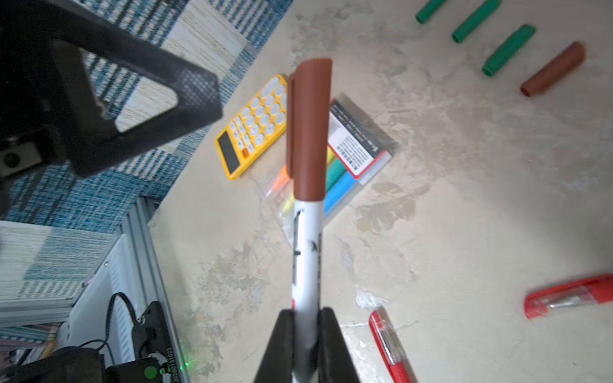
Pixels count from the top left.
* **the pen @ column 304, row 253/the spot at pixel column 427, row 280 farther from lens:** The spot at pixel column 427, row 280.
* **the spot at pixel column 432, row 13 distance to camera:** 27.0 cm.
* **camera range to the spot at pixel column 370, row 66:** 29.9 cm.
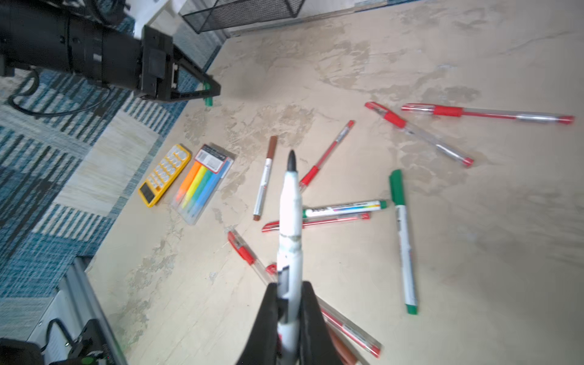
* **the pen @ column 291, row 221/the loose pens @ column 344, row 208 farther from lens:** The loose pens.
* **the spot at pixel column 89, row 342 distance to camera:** 37.5 cm.
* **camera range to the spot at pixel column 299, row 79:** 41.7 cm.
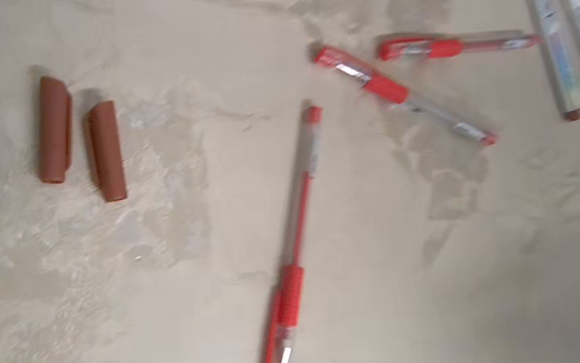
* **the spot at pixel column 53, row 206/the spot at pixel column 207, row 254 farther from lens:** The spot at pixel column 207, row 254.
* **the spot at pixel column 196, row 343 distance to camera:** 20.7 cm.
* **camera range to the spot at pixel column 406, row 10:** 33.0 cm.
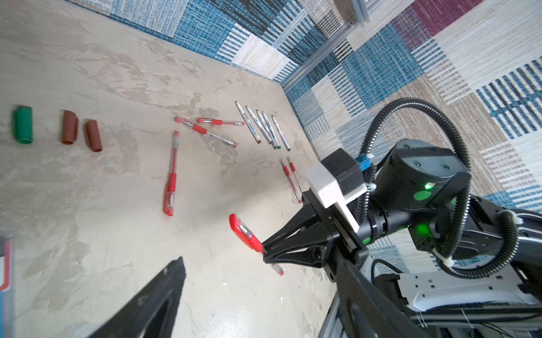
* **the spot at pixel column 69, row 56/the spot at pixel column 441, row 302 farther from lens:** The spot at pixel column 441, row 302.
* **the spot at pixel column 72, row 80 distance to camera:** 27.6 cm.
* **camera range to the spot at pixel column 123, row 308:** 6.5 cm.
